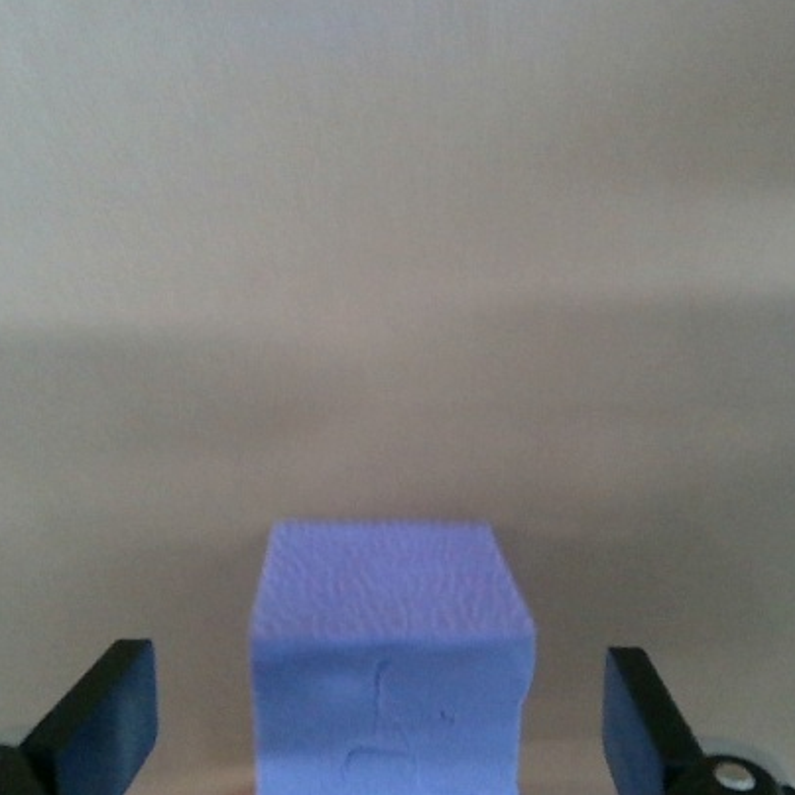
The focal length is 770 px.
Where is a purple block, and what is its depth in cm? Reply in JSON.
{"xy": [394, 634], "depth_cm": 14.5}
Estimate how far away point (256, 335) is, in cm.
18.9
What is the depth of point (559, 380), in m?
0.199
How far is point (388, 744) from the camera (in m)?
0.149
